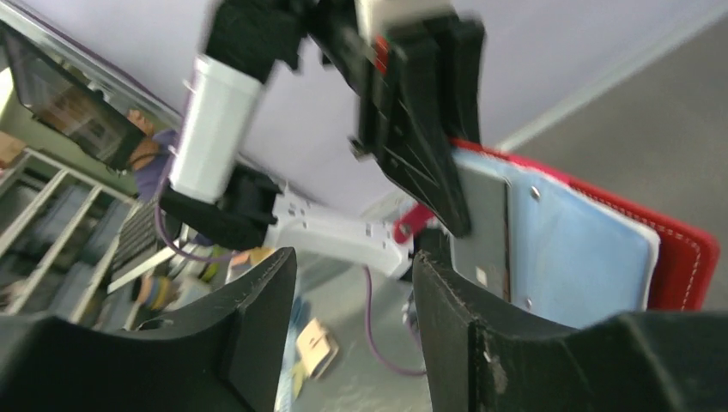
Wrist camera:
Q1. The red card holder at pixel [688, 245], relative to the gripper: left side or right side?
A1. right

